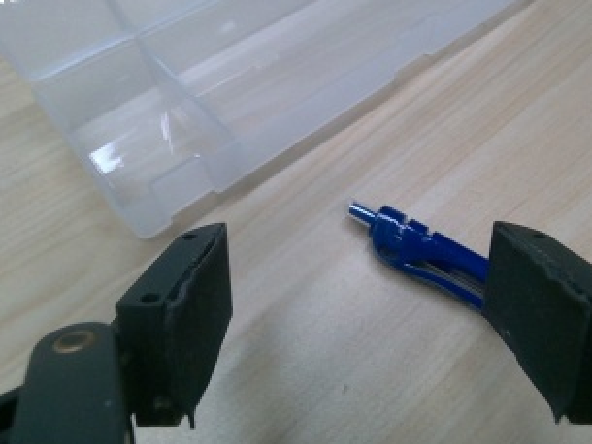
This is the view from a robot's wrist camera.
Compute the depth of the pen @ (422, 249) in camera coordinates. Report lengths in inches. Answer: 4.9 in
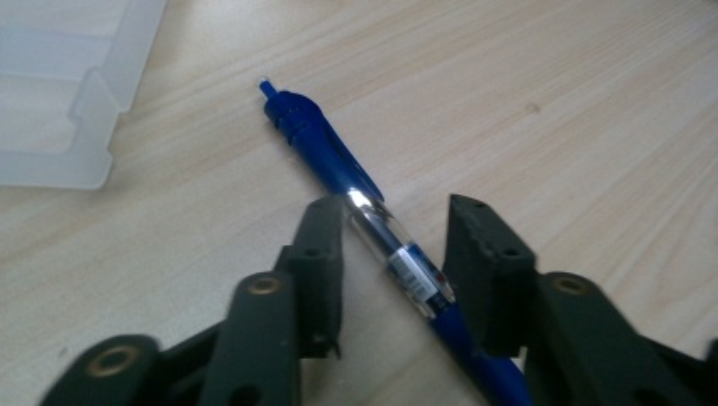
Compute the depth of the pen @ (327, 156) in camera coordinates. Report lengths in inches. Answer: 4.4 in
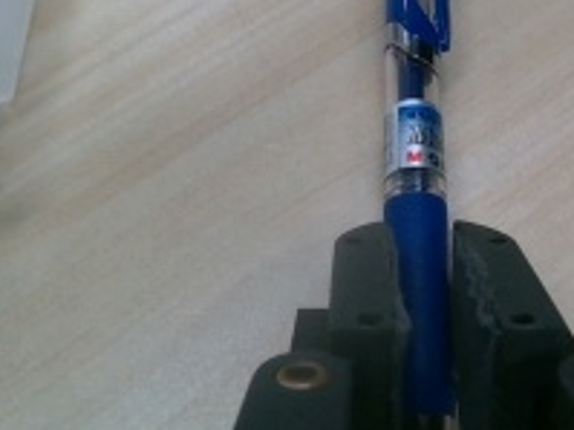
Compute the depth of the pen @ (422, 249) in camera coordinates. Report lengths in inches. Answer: 3.8 in
